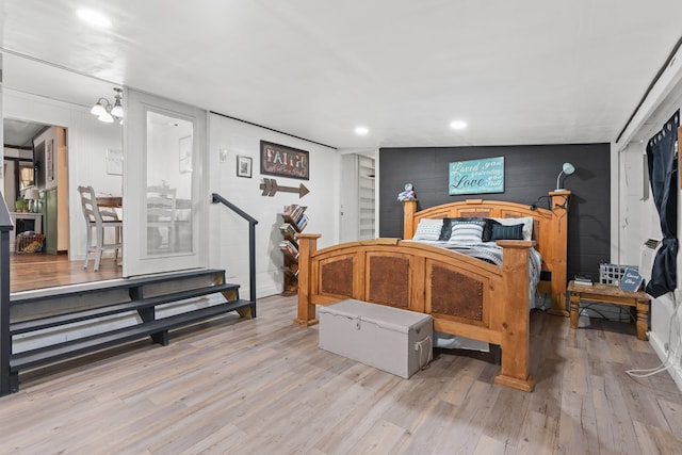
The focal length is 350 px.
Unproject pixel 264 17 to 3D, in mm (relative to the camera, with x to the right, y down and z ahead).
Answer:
(-416, -1145, 1889)

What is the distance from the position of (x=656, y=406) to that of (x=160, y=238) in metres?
3.91

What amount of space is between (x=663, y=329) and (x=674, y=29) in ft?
6.98

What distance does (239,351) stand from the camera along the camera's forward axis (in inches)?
106

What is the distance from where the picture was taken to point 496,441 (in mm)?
1612

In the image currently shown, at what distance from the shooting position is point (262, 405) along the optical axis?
75.7 inches

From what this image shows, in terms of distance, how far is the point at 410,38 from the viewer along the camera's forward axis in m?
2.06

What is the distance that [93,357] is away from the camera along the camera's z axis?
253 cm

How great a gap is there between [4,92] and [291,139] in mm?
3323

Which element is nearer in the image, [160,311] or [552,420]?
[552,420]

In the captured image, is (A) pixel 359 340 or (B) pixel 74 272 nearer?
(A) pixel 359 340

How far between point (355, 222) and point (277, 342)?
11.9 ft

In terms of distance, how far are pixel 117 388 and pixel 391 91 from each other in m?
2.88

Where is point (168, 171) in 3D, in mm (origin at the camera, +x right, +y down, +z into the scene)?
(-1709, -561, 3439)

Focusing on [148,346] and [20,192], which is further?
[20,192]

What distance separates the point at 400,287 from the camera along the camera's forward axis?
9.02 ft

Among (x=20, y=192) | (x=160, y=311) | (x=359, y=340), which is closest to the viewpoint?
(x=359, y=340)

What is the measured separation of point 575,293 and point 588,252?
3.93 feet

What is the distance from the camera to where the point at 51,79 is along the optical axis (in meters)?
3.54

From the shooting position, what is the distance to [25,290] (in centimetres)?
270

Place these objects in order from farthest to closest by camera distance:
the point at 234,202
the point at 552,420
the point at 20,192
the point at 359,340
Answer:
the point at 20,192, the point at 234,202, the point at 359,340, the point at 552,420

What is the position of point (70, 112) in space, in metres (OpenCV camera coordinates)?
(-3.64, -1.55, 4.66)

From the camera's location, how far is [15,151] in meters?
7.20
